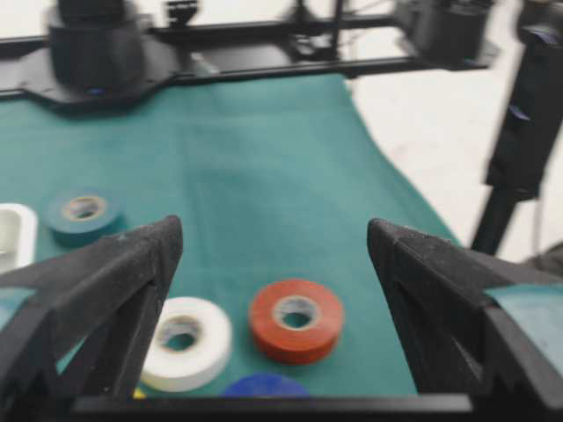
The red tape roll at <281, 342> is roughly 7.4 cm across.
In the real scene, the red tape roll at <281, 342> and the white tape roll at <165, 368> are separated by 9.0 cm, point to point.
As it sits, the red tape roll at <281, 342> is 2.1 cm tall.
